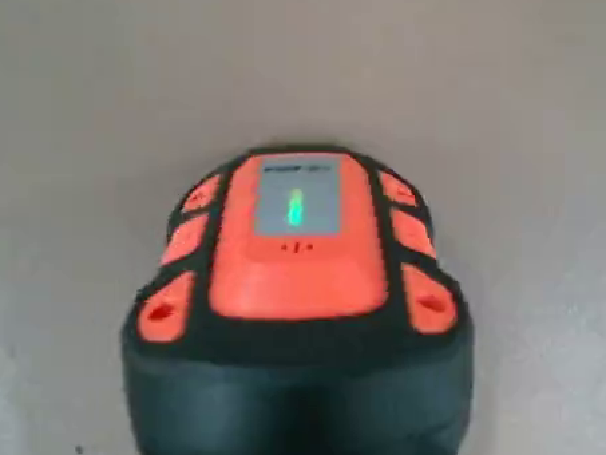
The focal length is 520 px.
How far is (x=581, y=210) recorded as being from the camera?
0.527 ft

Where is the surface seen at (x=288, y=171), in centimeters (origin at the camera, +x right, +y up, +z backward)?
(-0.3, 1.3, -12.6)

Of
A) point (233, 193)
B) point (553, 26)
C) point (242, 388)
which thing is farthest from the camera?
point (553, 26)

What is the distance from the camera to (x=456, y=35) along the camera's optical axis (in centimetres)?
15.8

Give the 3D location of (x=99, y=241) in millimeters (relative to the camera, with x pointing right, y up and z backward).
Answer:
(-64, -5, -167)

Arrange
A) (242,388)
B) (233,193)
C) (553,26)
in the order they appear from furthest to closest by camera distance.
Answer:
(553,26) → (233,193) → (242,388)

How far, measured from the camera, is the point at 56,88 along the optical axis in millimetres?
164

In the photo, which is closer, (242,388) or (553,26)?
(242,388)

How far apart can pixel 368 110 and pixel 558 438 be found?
12.6 cm

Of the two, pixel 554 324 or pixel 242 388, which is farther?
pixel 554 324

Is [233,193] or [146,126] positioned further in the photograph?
[146,126]

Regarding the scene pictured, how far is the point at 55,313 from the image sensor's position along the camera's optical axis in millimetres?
169

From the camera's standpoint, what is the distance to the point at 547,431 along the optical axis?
0.17 meters

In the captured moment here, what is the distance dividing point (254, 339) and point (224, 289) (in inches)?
0.57

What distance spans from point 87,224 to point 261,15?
84 millimetres

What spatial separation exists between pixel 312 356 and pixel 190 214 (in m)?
0.06

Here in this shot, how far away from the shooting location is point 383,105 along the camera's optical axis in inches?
6.32

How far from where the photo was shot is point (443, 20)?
0.518 feet

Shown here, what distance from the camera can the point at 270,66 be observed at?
0.16m

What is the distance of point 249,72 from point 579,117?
0.10 m

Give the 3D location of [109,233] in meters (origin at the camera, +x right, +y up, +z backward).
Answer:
(-0.061, -0.002, -0.166)

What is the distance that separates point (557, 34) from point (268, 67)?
3.49 inches

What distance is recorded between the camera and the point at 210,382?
0.256ft
